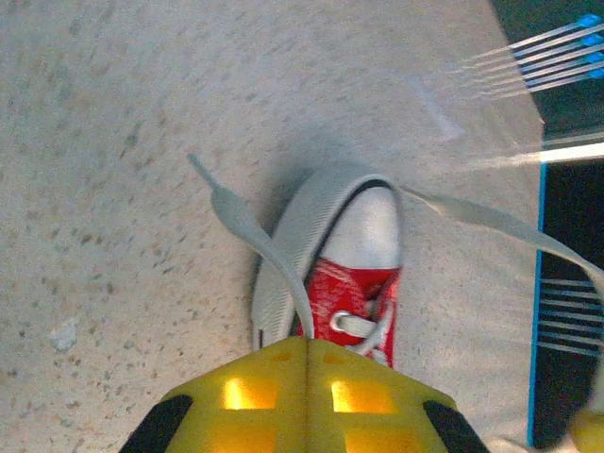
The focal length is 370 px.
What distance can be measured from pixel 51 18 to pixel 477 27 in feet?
1.413

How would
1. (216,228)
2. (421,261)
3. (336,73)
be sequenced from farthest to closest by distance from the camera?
1. (421,261)
2. (336,73)
3. (216,228)

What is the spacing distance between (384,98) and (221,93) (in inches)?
5.59

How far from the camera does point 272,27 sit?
18.6 centimetres

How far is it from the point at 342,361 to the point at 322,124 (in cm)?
16.1

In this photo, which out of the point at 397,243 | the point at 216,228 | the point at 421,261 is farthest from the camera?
the point at 421,261

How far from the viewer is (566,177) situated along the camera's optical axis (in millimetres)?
680

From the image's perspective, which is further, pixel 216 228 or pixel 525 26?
pixel 525 26

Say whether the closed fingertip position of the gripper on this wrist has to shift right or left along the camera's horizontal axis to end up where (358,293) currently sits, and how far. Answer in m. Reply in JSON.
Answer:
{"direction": "right", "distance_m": 0.023}

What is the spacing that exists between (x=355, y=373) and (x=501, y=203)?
0.466 metres

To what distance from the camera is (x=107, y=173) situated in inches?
5.05

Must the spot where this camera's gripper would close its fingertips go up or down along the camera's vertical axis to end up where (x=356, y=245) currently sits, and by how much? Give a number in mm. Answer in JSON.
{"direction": "up", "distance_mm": 26}

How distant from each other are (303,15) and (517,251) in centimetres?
46.3

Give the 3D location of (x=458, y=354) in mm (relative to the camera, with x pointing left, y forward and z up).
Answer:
(-152, 355, -125)

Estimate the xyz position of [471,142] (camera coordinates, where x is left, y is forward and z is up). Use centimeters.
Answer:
(-18.0, 38.9, 8.9)

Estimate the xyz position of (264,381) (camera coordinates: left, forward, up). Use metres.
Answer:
(0.007, 0.071, -0.030)

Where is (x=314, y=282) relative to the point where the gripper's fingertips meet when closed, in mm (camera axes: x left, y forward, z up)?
(-4, 58, 11)

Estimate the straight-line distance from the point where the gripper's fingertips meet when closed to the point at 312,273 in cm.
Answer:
6.0

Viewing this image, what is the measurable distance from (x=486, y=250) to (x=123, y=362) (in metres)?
0.400

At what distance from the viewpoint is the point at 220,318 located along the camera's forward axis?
6.35 inches

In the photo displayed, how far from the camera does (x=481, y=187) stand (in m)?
0.409

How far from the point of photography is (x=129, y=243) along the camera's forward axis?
5.27 inches

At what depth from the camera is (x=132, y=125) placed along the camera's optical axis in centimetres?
13.5

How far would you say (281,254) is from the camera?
156 millimetres

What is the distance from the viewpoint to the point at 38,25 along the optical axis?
0.114m

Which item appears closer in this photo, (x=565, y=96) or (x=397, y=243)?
(x=397, y=243)
